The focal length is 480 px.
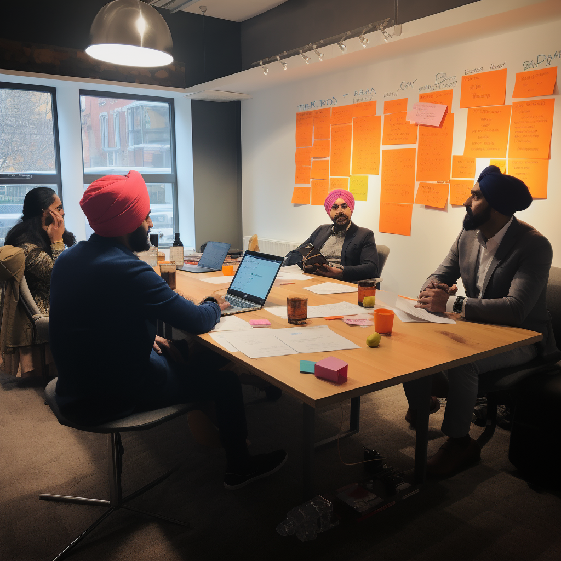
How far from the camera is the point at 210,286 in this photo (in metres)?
2.76

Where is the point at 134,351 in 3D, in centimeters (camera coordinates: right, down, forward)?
(-50, 24, 163)

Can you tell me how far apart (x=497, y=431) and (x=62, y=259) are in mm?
2286

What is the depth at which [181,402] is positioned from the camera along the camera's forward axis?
5.77ft

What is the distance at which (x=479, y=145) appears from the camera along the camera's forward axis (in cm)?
325

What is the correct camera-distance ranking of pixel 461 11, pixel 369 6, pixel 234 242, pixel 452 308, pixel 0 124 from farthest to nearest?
pixel 234 242 > pixel 0 124 > pixel 369 6 > pixel 461 11 > pixel 452 308

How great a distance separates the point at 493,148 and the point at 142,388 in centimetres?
271

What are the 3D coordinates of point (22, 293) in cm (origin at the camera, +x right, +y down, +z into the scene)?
(-154, 8, 285)

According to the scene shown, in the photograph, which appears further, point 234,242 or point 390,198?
point 234,242

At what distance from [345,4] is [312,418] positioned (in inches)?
151

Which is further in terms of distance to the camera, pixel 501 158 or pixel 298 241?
pixel 298 241

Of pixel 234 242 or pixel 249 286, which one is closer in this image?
pixel 249 286

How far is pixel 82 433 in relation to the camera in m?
2.54

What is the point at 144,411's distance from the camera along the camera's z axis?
5.47ft

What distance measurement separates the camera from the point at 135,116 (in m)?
5.47

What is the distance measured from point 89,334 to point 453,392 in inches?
58.4

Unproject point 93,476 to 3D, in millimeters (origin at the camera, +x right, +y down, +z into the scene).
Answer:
(-841, 880, 2148)

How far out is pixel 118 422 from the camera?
1.60m

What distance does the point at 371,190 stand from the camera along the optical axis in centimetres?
411

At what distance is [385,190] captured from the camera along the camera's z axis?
3957 millimetres

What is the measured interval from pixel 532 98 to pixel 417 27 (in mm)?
842

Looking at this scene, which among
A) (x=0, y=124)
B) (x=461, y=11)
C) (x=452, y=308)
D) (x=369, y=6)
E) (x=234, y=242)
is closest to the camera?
(x=452, y=308)

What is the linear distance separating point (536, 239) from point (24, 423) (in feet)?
9.07
